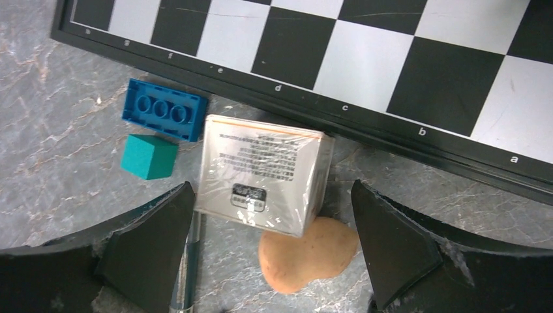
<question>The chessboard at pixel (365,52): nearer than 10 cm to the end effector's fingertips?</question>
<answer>yes</answer>
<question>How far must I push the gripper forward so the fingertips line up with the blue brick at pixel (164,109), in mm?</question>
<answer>74 mm</answer>
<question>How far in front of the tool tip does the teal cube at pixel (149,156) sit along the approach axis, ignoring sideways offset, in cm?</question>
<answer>3.8 cm</answer>
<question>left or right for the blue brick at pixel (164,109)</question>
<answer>left</answer>
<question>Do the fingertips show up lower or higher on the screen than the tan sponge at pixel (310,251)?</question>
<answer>higher</answer>
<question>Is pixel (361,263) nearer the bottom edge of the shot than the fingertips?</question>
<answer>yes</answer>
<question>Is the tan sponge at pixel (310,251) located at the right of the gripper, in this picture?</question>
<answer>yes</answer>
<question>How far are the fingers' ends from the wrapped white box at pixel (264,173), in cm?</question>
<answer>2.6 cm</answer>
